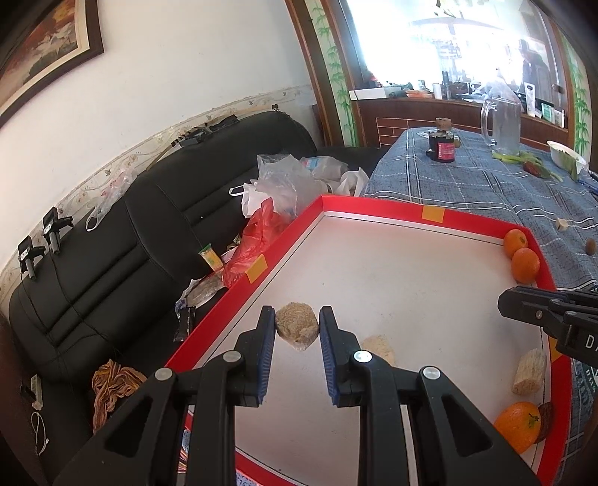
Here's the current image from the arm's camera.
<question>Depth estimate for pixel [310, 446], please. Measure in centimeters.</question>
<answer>9</answer>
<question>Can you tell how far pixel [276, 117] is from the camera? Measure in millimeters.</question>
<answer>1075</answer>
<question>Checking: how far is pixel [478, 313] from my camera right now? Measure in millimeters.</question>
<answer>133</answer>
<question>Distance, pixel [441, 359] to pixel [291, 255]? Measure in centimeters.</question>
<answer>16</answer>
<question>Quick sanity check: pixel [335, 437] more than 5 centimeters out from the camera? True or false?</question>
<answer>True</answer>
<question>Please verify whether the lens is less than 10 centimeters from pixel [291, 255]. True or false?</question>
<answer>False</answer>
